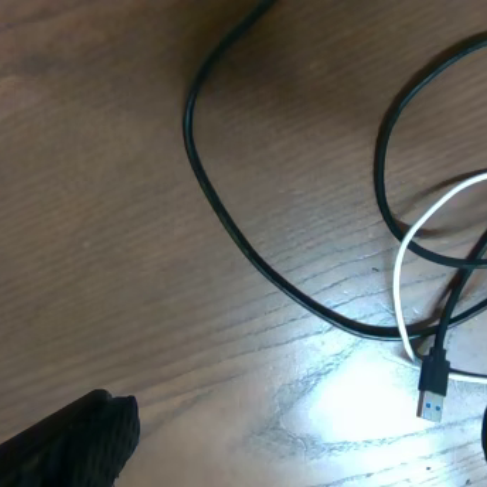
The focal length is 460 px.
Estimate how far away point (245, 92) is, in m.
0.221
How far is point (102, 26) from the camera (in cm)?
21.5
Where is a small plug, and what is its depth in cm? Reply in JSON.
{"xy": [433, 368], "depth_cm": 22.3}
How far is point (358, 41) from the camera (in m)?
0.216
